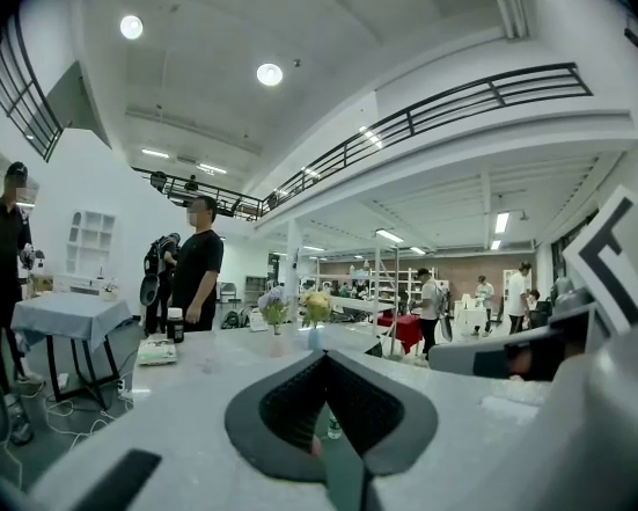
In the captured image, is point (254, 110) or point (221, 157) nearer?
point (254, 110)

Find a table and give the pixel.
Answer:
(215, 342)

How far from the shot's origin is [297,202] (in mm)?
3646

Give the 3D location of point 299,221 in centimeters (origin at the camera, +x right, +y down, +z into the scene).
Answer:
(-45.1, -77.2, 396.8)

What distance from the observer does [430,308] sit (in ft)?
7.627

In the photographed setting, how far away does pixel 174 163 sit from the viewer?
4.485 m

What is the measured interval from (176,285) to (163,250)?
2.062 m

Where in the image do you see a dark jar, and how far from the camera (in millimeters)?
(173,323), 641 millimeters

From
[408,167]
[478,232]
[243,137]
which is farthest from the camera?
[243,137]

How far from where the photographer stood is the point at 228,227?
498.6 centimetres

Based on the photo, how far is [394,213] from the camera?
3.769 metres

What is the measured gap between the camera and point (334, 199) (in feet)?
9.474

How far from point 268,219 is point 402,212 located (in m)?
3.461

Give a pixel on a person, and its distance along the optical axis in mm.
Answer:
(198, 276), 1039 mm

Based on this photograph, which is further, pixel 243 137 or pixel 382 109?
pixel 243 137

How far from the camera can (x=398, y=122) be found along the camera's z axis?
217.0 centimetres

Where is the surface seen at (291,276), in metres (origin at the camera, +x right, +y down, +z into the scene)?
(-0.581, 0.433, 3.607)

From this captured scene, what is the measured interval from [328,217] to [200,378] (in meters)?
4.109

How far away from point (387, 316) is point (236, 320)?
263.8 centimetres

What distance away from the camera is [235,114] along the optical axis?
3.999 m
